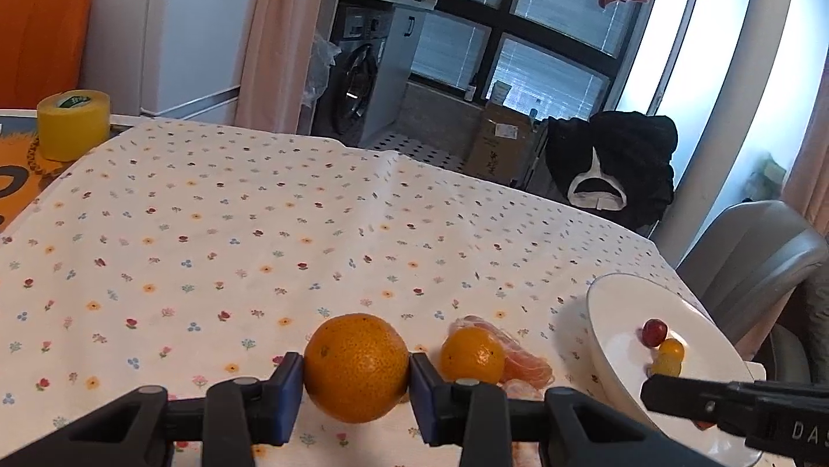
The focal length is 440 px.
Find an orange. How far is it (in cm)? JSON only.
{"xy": [354, 358], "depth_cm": 13.9}
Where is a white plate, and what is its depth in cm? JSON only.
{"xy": [620, 300], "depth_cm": 32.1}
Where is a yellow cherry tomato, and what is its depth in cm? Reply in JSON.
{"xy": [668, 348], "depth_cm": 27.8}
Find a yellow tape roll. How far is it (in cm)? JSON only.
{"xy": [72, 121], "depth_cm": 32.7}
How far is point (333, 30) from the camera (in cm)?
141.2
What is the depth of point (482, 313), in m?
0.30
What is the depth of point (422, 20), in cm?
235.1
